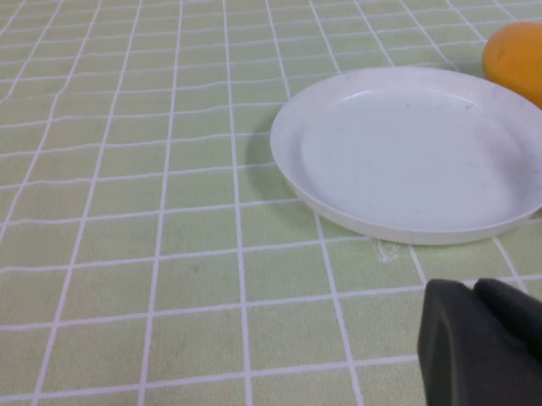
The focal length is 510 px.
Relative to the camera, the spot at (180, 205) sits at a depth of 0.326 m.
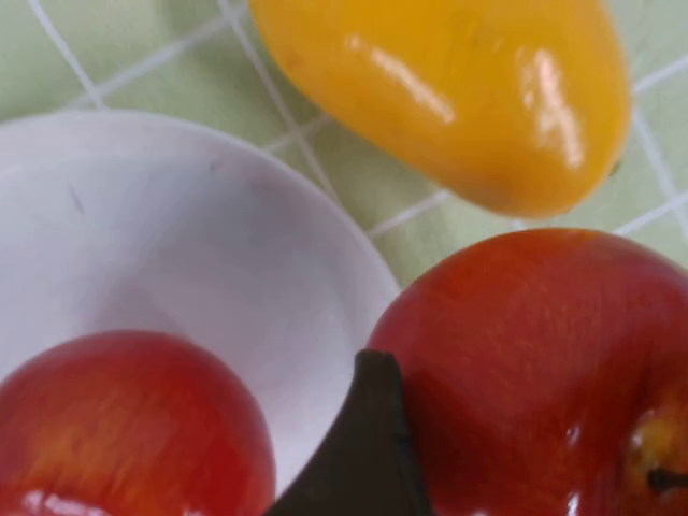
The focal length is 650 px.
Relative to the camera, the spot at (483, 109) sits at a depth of 0.155 m.
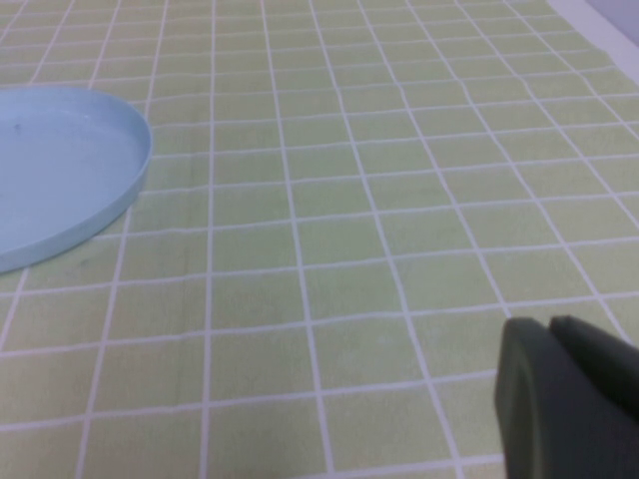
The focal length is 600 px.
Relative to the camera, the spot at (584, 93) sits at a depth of 0.501 m.
